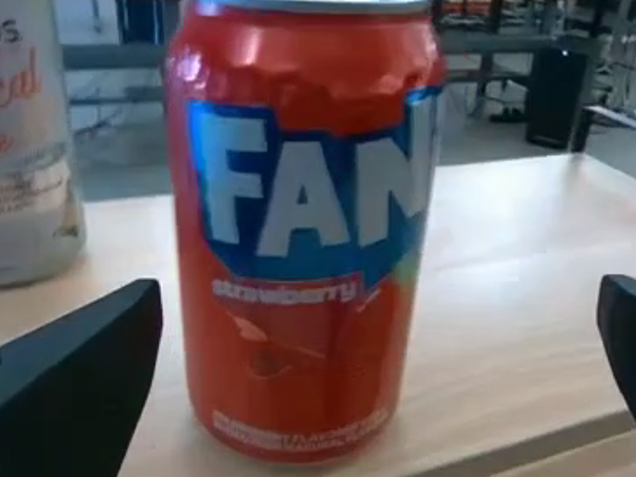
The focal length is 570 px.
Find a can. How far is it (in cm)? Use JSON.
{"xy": [306, 63], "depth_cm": 10.9}
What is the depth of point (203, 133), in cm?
11.8
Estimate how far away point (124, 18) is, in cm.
312.9
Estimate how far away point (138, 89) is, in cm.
341.0
